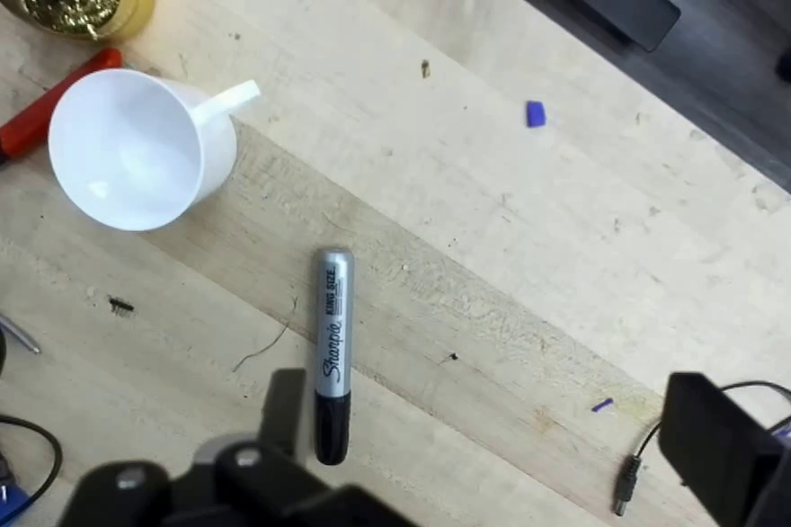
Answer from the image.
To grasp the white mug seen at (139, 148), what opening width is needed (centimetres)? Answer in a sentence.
Edge to edge, the white mug seen at (139, 148) spans 9.5 centimetres.
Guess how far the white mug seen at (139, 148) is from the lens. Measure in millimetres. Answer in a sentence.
The white mug seen at (139, 148) lies at roughly 313 millimetres from the camera.
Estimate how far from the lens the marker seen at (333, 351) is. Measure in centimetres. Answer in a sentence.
Measured from the camera, the marker seen at (333, 351) is 39.5 centimetres away.
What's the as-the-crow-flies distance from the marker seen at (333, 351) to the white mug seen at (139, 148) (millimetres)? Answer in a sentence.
The direct distance between the marker seen at (333, 351) and the white mug seen at (139, 148) works out to 156 millimetres.
